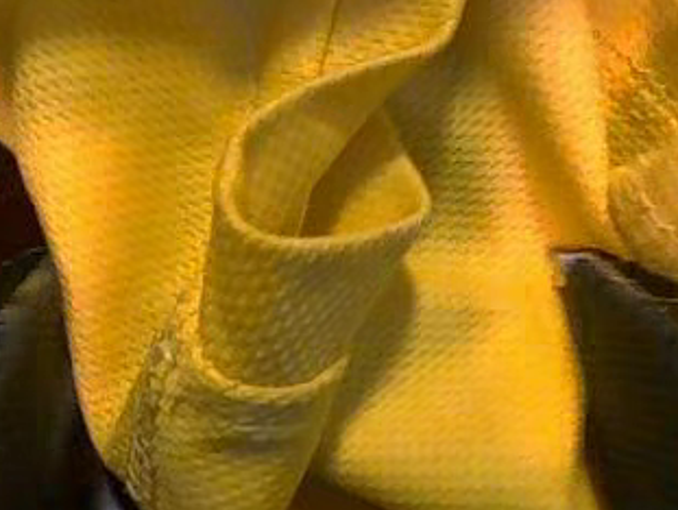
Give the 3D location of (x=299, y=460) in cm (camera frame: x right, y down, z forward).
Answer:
(-0.4, 2.0, 8.8)

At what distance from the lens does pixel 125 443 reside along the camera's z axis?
0.289ft

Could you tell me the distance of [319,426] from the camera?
8.7 cm

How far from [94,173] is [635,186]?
0.195 ft

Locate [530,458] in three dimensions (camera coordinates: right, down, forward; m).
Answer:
(0.019, 0.021, 0.096)

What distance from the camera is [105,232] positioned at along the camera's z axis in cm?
8.9

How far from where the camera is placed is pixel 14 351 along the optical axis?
7.9 centimetres

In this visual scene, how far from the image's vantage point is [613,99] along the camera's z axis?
0.353 feet

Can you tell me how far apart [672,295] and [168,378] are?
4.9 centimetres

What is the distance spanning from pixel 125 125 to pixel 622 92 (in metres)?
0.058

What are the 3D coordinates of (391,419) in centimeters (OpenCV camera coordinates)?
(0.5, 1.7, 9.4)

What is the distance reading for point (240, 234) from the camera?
7.3 cm

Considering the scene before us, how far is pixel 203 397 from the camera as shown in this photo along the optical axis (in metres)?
0.080

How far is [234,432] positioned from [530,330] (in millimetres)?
38

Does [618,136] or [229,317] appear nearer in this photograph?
[229,317]

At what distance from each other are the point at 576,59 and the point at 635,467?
43 mm

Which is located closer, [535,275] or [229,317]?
[229,317]

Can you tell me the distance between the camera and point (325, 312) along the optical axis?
78 millimetres

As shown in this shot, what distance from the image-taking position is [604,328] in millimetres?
97

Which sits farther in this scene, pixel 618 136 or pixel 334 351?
pixel 618 136

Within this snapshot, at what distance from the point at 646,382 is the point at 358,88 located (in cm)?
3.9
